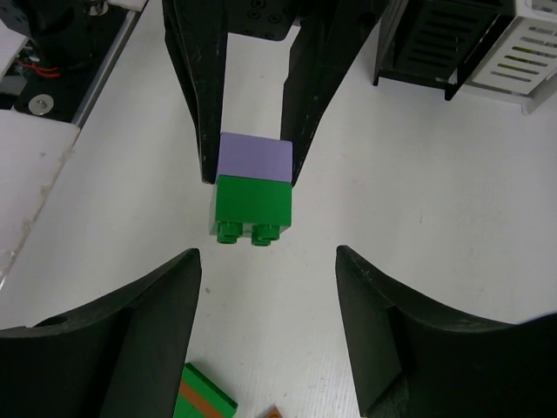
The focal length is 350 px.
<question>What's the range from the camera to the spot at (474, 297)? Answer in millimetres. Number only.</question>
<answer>369</answer>
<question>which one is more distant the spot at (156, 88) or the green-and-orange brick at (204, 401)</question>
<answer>spot at (156, 88)</answer>
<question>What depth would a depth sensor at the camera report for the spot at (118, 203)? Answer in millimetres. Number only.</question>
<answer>388</answer>
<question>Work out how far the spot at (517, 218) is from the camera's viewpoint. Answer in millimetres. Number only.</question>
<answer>405</answer>
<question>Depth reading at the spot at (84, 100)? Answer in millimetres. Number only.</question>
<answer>432</answer>
